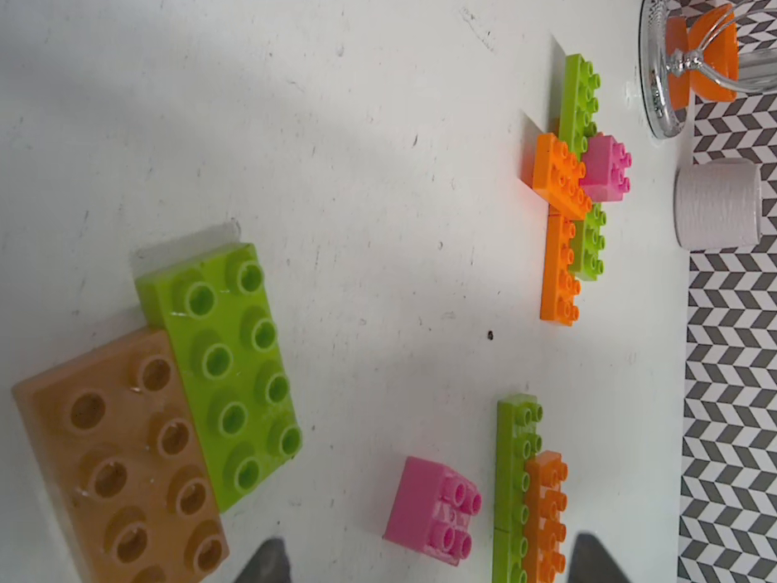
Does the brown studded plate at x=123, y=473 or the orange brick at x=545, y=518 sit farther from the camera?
Checking the brown studded plate at x=123, y=473 against the orange brick at x=545, y=518, the farther from the camera turns out to be the orange brick.
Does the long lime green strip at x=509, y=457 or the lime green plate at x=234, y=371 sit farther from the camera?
Checking the long lime green strip at x=509, y=457 against the lime green plate at x=234, y=371, the farther from the camera turns out to be the long lime green strip.
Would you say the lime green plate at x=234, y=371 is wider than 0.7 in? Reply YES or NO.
YES
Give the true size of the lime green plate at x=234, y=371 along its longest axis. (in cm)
Tip to tip, the lime green plate at x=234, y=371 measures about 6.6 cm.
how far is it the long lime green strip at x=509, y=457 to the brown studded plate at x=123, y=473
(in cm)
The distance from the long lime green strip at x=509, y=457 to the brown studded plate at x=123, y=473 is 21.9 cm.
